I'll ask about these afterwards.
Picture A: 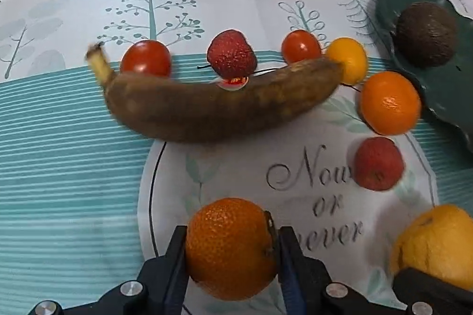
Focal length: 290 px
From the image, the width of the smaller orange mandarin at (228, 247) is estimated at 33 mm.
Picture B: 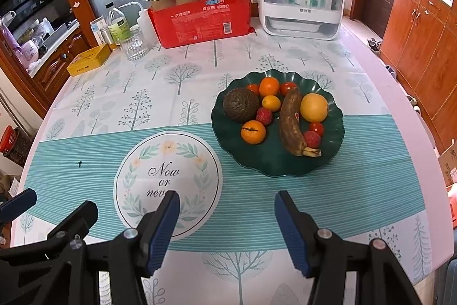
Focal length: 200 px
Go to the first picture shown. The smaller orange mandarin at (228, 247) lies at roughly 95 mm from the camera.
